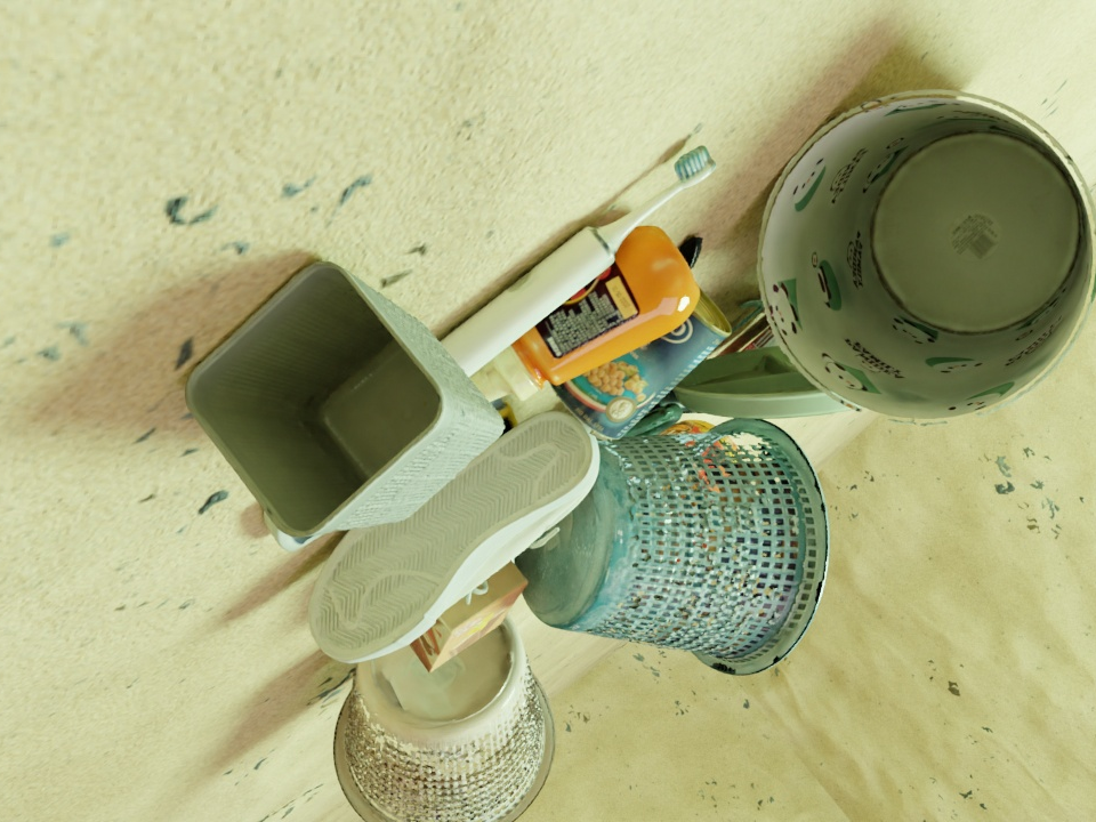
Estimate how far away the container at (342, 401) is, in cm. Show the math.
Edges: (251, 314), (419, 508)
Actual size: about 11.9 cm
Apparent size = sqrt((419 - 251)^2 + (508 - 314)^2) = 257 px
Focal length: about 1050 px
Depth = focal length * actual size / apparent size = 1050 * 11.9 / 257 = 48.6 cm
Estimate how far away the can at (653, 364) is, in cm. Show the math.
Edges: (578, 417), (726, 318)
Actual size: about 12.1 cm
Apparent size = sqrt((726 - 578)^2 + (417 - 318)^2) = 178 px
Depth = focal length * actual size / apparent size = 1050 * 12.1 / 178 = 71.4 cm
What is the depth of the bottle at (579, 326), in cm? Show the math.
Edges: (492, 400), (670, 237)
Actual size: about 14.5 cm
Apparent size = sqrt((670 - 492)^2 + (400 - 237)^2) = 241 px
Depth = focal length * actual size / apparent size = 1050 * 14.5 / 241 = 63.2 cm
